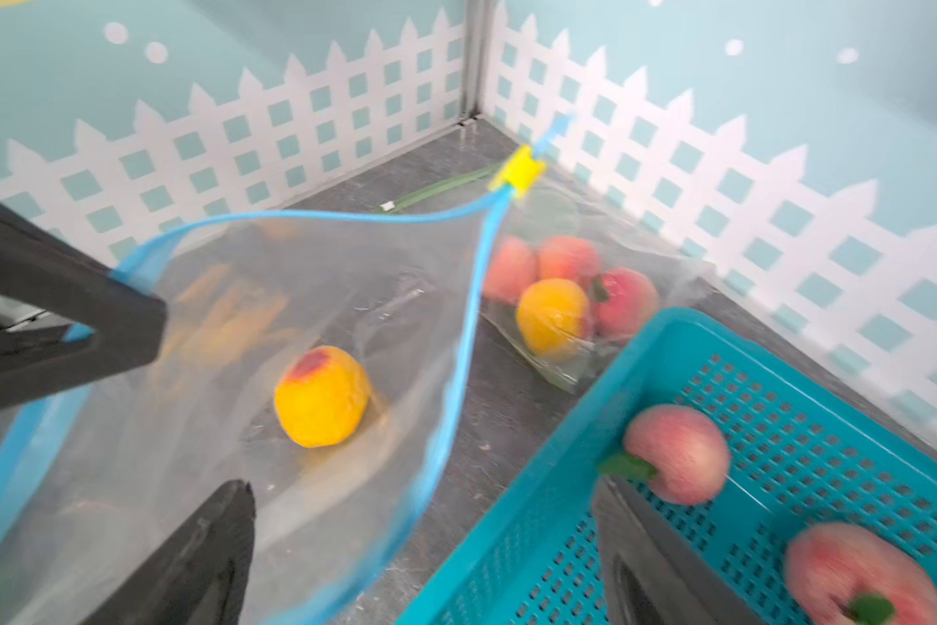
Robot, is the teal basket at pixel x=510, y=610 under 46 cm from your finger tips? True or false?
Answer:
True
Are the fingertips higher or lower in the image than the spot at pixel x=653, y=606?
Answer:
The fingertips are higher in the image.
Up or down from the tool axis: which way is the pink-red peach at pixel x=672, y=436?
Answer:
It's down.
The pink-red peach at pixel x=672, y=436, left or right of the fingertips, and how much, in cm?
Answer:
From here, 19.4 cm right.
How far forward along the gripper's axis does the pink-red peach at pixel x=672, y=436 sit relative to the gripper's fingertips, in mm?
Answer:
Roughly 191 mm ahead of the tips.
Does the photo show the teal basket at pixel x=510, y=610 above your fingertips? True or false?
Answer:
False.
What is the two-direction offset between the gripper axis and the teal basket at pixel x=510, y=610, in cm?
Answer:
Move 6.5 cm right and 27.0 cm down.
